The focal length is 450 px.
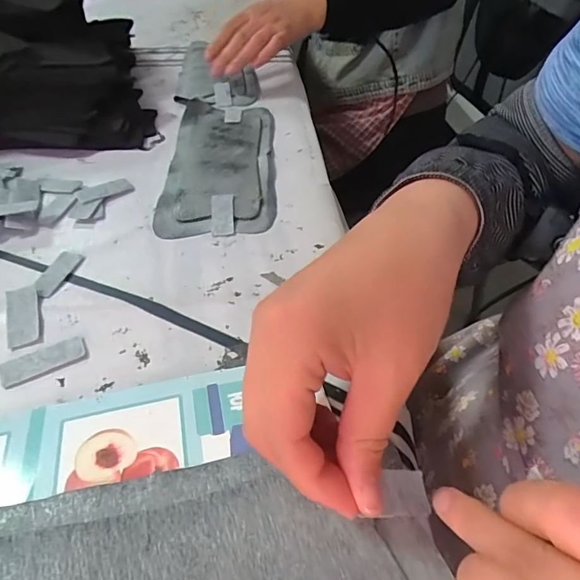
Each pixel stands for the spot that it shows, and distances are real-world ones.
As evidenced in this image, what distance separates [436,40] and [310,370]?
0.843m

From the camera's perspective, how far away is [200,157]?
446 millimetres

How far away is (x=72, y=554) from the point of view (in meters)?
0.188

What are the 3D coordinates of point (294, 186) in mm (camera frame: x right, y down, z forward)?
(4, -94, 409)

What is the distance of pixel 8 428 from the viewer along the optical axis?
23.6cm

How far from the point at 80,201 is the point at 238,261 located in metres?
0.161

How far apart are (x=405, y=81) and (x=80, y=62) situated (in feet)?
1.959

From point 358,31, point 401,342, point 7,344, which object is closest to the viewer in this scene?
point 401,342

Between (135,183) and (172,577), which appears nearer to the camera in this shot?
(172,577)

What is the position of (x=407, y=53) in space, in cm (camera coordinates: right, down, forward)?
(22.2, -44.5, 84.6)

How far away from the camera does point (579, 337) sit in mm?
193

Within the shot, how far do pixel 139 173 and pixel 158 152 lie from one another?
0.168 feet

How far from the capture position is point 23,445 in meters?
0.231

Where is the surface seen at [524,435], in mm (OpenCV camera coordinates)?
(116, 72, 222)

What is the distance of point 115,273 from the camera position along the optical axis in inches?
12.85

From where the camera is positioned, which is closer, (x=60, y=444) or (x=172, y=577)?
(x=172, y=577)

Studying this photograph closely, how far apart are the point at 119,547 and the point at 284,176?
32.1 cm

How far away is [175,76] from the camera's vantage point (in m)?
0.637

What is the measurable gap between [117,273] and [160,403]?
124mm

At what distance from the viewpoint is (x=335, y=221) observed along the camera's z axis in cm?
37.0

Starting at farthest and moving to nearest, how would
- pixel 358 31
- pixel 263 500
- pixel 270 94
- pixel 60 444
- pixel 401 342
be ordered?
pixel 358 31, pixel 270 94, pixel 60 444, pixel 263 500, pixel 401 342

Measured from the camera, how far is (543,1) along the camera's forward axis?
38.09 inches

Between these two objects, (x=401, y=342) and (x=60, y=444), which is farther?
(x=60, y=444)
